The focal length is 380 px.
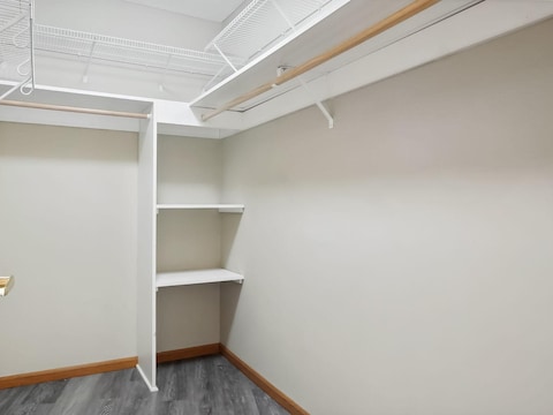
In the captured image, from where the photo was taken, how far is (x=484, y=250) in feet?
4.39

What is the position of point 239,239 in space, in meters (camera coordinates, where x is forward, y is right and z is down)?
(2.91, -0.29, 0.24)

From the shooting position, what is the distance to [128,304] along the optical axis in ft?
9.22

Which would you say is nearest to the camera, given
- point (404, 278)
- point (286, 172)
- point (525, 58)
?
point (525, 58)

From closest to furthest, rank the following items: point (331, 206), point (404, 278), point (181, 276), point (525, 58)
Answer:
point (525, 58) → point (404, 278) → point (331, 206) → point (181, 276)

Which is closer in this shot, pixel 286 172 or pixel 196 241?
pixel 286 172

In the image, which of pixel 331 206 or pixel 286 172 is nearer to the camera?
pixel 331 206

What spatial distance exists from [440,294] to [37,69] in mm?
2795

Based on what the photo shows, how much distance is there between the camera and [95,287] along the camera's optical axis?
2.70 metres

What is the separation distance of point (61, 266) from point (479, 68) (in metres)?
2.68

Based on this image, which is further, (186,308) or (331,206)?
(186,308)

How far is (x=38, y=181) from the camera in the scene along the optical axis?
2.48 m

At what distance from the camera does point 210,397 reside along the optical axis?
8.01ft

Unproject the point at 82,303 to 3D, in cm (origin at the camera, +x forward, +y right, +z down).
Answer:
(266, -142, 71)

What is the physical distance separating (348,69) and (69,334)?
2532mm

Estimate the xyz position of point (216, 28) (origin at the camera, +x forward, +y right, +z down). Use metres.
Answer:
(3.12, -0.51, -1.49)

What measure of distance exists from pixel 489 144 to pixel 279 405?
6.22ft

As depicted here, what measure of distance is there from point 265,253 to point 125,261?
1101 millimetres

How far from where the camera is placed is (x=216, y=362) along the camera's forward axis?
297 cm

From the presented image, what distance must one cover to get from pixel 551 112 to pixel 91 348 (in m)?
2.94

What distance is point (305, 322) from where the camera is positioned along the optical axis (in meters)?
2.18

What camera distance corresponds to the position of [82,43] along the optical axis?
245 centimetres

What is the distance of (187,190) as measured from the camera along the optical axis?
304 cm
